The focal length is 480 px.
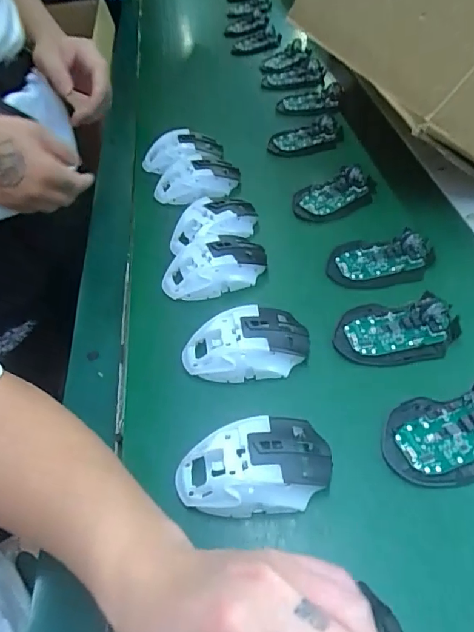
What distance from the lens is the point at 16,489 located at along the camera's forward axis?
1.019 ft

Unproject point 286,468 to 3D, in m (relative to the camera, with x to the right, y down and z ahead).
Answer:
(0.036, 0.111, 0.346)

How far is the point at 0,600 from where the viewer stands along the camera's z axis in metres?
0.409

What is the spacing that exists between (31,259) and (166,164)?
228mm

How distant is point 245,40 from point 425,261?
2.662 feet

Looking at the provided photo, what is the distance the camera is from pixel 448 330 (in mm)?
449

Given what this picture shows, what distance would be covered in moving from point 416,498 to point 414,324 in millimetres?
166

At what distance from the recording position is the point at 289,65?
38.22 inches

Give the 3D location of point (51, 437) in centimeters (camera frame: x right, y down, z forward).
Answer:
(-12.8, 8.3, 32.6)

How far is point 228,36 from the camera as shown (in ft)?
3.681

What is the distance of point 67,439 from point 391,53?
48.7 centimetres

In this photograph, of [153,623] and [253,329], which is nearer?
[153,623]

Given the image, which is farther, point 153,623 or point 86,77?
point 86,77

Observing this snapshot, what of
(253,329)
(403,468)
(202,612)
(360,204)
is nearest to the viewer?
(202,612)

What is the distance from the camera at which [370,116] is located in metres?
0.796

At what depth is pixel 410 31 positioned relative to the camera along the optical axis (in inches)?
18.10

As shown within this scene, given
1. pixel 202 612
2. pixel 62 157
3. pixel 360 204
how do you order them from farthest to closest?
pixel 360 204, pixel 62 157, pixel 202 612

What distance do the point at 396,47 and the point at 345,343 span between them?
0.308 m

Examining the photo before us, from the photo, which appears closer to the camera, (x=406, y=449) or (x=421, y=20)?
(x=406, y=449)

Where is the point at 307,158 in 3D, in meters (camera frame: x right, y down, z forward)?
(0.103, -0.232, 0.700)

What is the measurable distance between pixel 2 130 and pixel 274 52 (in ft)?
2.297

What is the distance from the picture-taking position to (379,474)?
367 millimetres

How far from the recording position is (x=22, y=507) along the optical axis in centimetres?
31.0
